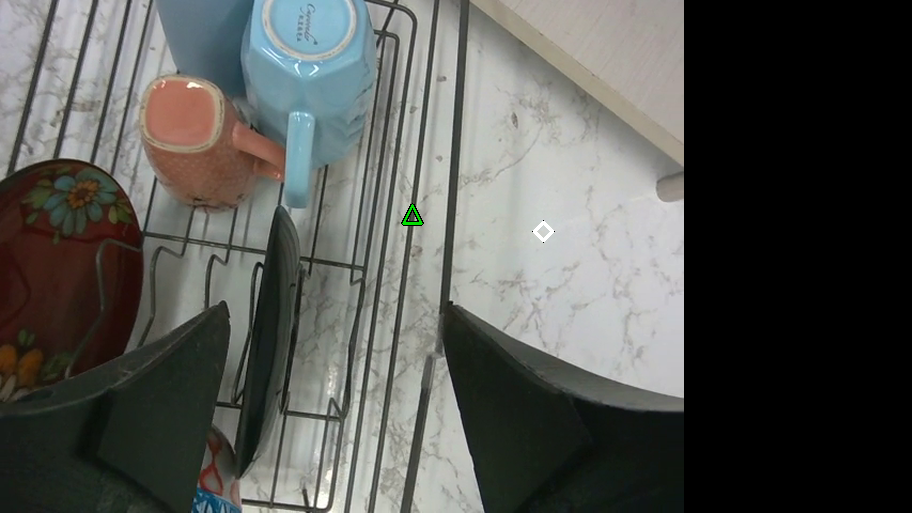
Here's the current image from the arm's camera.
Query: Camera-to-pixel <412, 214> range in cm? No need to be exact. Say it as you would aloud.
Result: Thirty-three centimetres
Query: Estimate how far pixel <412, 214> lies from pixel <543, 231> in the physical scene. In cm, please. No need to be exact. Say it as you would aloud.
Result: Twelve centimetres
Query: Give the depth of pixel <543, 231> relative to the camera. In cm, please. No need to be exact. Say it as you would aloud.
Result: Thirty-six centimetres
